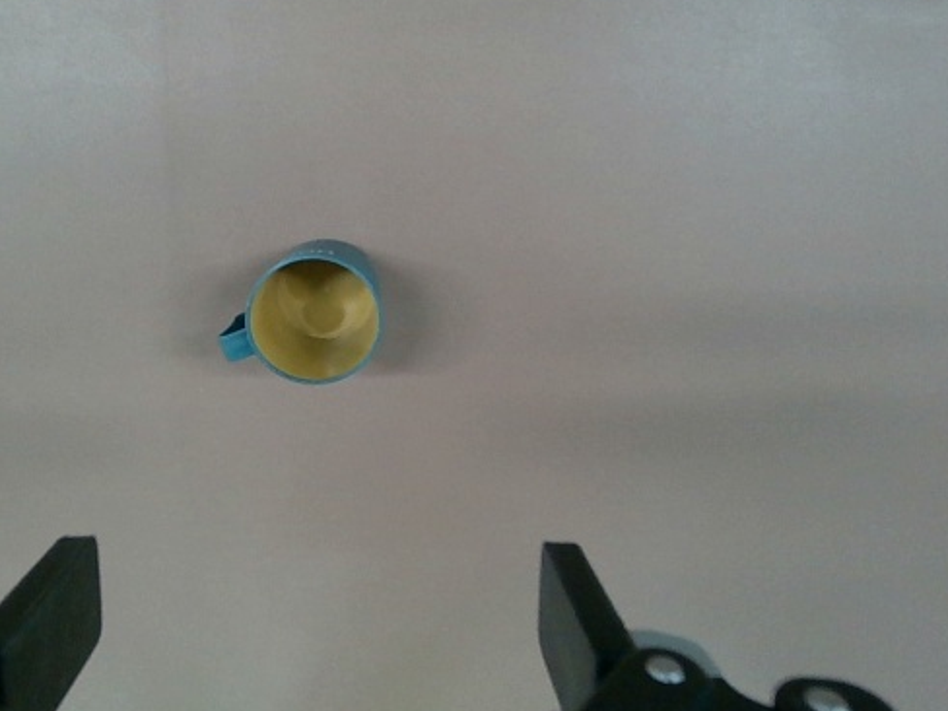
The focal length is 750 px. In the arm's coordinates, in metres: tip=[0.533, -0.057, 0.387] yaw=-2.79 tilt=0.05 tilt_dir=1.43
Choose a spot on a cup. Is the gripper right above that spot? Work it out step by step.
Cup: pixel (315, 317)
Going straight down, the gripper lands at: (367, 290)
Gap right in the image ≈ -0.040 m
Gap up in the image ≈ -0.029 m
Image right, in the arm's axes = (cos(yaw), sin(yaw)) = (cos(-2.79), sin(-2.79)) = (-0.939, -0.344)
Image up, in the arm's axes = (-sin(yaw), cos(yaw)) = (0.344, -0.939)
Move = gap right · image right + gap up · image up = -0.040 · (-0.939, -0.344) + (-0.029) · (0.344, -0.939) = (0.028, 0.041) m
New position = tip + move = (0.533, -0.057) + (0.028, 0.041) = (0.561, -0.016) m
Length of the move = √(0.028² + 0.041²) = 0.050 m
Lined up (within 0.02 m)? 0.050 ≥ 0.02, so no
